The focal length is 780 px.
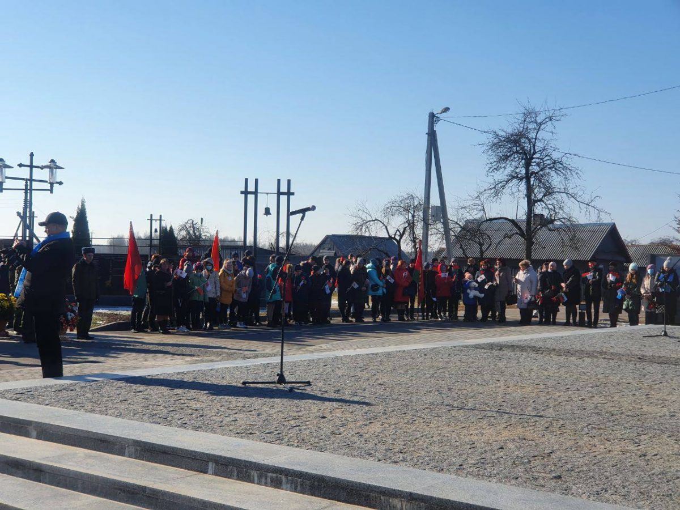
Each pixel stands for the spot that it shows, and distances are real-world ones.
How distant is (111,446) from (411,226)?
1724 inches

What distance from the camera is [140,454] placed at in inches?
241

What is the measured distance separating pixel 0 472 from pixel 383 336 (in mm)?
11888

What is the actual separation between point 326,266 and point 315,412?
1424cm

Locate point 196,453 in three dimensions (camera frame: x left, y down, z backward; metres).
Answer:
(1.07, 1.48, -5.80)

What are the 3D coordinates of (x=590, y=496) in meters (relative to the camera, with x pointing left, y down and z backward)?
(-1.56, 1.50, -4.84)

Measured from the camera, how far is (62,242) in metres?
9.39

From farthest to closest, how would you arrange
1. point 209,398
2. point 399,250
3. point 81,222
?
point 81,222, point 399,250, point 209,398

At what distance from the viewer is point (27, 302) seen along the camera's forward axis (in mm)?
9281

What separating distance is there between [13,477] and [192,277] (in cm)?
1212

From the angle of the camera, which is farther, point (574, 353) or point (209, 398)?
point (574, 353)

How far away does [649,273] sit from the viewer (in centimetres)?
1947

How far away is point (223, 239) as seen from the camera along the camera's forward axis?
35.3 metres

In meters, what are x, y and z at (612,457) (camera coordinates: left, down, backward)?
(-2.05, 1.52, -5.84)

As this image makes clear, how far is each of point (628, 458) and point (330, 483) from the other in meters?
2.33

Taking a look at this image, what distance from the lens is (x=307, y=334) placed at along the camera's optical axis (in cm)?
1773

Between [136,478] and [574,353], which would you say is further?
[574,353]

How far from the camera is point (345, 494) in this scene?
16.6 feet

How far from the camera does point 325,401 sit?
8.13 meters

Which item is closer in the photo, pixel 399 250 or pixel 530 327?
pixel 530 327

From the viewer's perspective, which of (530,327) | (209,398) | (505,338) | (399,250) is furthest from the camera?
(399,250)

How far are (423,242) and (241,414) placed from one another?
2114 centimetres

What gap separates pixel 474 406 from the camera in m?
7.98
